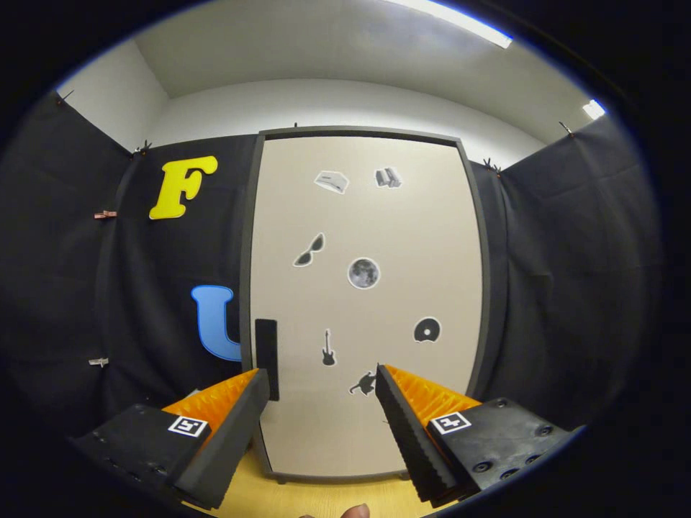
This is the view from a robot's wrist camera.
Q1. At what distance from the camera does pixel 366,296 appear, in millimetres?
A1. About 288 mm from the camera.

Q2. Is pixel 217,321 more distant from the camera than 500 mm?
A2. yes

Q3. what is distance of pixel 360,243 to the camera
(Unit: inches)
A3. 11.7 in from the camera.

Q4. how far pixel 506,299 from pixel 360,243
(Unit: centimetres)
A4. Around 104.1 cm.

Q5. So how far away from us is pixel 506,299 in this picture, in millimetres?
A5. Roughly 949 mm.

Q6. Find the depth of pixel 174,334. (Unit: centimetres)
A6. 63.1 cm from the camera.

